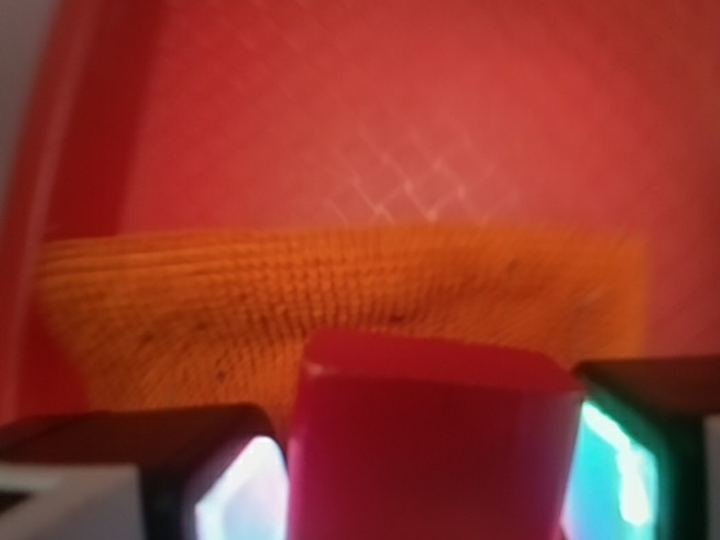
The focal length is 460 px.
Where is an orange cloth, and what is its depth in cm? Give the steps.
Location: (277, 307)
Endpoints: (55, 339), (645, 315)
Span in the image = √((645 − 55)² + (339 − 315)²) = 590 px
True span ≈ 12.3 cm
Depth = focal length × true span ÷ span in the image = 460 × 12.3 ÷ 590 = 9.6 cm
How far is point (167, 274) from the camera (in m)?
0.09
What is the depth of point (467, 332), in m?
0.10
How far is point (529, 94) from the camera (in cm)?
9.8
